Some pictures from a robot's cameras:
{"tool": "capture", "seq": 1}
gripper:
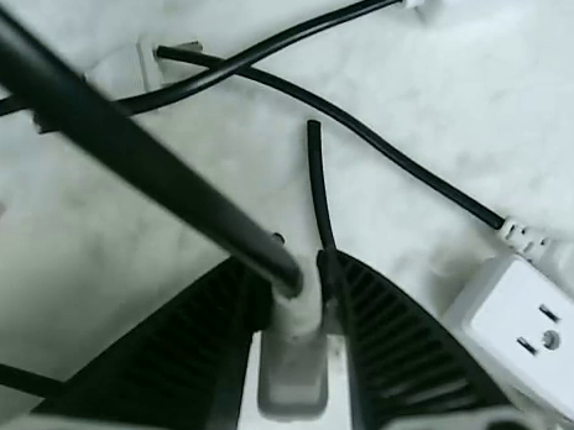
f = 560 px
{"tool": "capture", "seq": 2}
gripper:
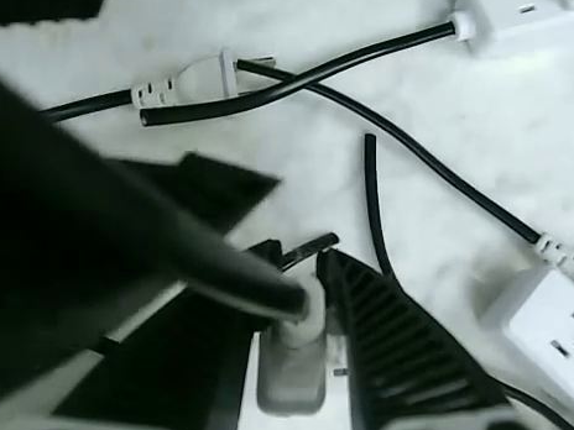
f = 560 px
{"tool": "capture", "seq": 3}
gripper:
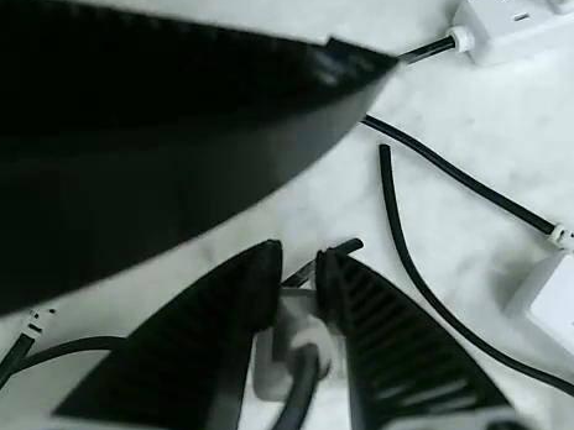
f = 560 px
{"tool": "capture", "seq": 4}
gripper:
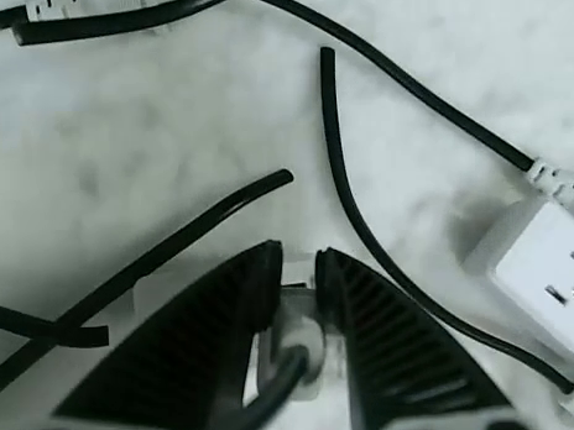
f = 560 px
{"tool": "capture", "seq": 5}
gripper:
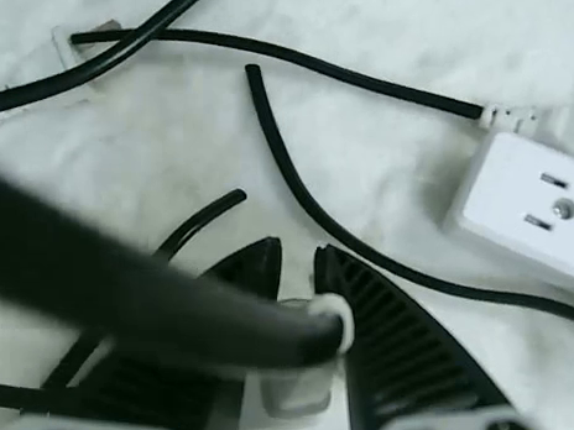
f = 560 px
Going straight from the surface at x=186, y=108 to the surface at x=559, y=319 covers 5 in.
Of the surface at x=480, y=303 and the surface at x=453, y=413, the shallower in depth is the surface at x=453, y=413.
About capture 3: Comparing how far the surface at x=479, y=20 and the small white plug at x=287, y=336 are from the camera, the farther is the surface at x=479, y=20.
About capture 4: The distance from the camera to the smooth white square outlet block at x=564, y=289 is 6 in.
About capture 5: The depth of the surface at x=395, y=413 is 3 in.
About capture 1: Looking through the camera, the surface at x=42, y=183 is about 7 in away.
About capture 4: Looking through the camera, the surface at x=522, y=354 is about 6 in away.
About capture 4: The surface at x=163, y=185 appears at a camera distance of 6 in.
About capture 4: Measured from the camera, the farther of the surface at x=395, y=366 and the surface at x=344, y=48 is the surface at x=344, y=48.
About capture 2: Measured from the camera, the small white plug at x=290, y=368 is 5 in away.
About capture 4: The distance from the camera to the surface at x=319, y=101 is 7 in.
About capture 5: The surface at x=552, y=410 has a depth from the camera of 6 in.
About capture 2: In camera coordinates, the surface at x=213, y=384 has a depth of 4 in.
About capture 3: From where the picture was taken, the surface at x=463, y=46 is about 9 in away.
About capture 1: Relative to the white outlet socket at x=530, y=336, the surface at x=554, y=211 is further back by 1 in.
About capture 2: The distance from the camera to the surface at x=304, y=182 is 8 in.
